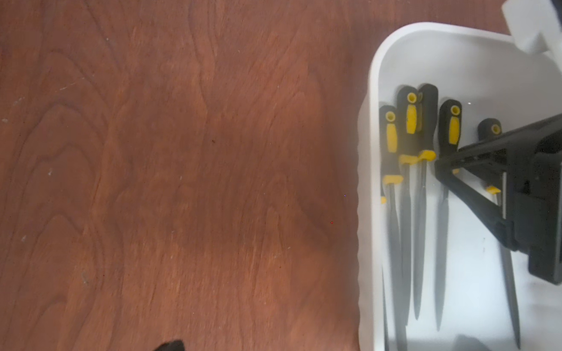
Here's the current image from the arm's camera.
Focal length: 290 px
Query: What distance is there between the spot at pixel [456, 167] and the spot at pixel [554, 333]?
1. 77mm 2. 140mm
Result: 2.
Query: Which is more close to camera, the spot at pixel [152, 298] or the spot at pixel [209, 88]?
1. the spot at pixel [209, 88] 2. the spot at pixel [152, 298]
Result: 2.
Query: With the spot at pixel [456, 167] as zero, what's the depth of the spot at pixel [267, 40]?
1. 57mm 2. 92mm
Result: 1.
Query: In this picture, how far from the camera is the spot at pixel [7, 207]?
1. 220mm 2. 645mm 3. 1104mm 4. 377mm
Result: 1.
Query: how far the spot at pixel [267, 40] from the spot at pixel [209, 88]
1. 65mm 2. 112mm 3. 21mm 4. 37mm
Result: 1.
